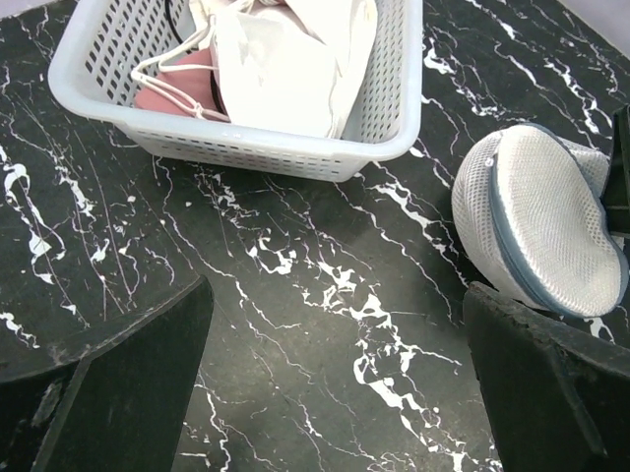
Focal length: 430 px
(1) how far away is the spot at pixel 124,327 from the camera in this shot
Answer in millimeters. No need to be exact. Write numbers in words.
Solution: one hundred three millimetres
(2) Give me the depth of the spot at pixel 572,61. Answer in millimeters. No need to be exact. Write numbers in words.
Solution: five hundred nine millimetres
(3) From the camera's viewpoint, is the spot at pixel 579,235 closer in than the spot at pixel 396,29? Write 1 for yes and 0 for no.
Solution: 1
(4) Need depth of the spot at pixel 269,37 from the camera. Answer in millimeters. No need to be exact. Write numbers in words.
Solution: three hundred sixty-five millimetres
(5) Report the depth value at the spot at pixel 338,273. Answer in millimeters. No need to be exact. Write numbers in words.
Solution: three hundred seventy millimetres
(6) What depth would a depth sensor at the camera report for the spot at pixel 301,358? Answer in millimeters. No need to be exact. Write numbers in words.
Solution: three hundred thirty-eight millimetres
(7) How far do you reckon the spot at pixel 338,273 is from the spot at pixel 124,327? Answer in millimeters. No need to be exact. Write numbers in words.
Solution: two hundred seventy-five millimetres
